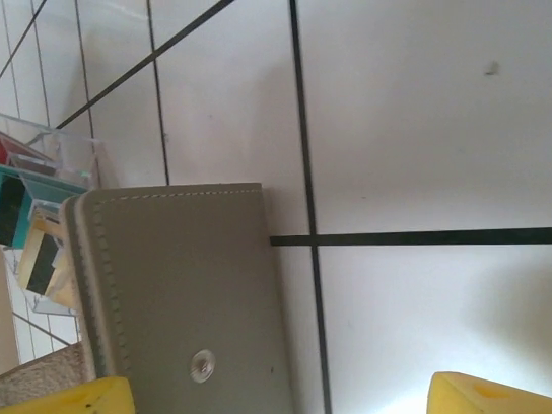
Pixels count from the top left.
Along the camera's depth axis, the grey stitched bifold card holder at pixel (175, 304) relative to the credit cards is closer.
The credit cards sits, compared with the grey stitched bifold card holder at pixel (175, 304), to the left in the photo.
